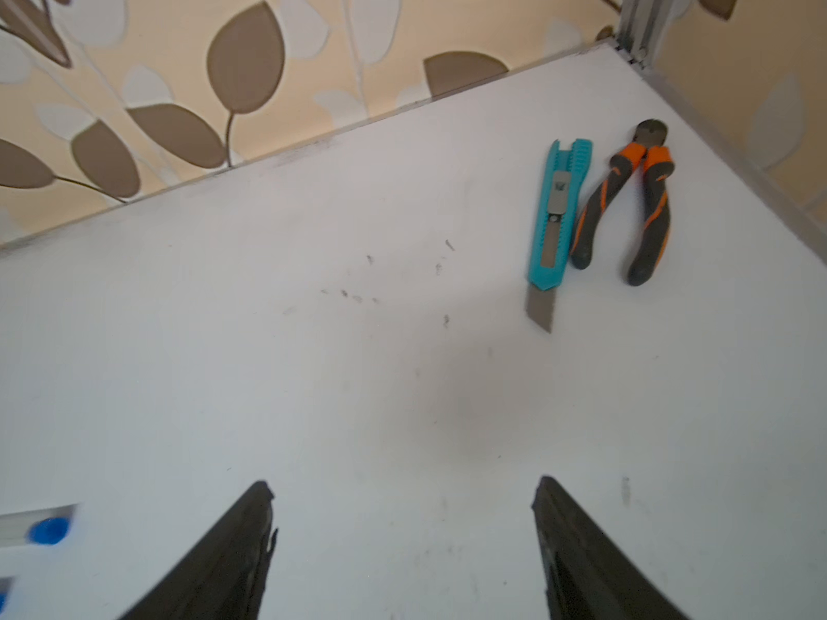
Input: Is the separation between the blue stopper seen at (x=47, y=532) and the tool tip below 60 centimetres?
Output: Yes.
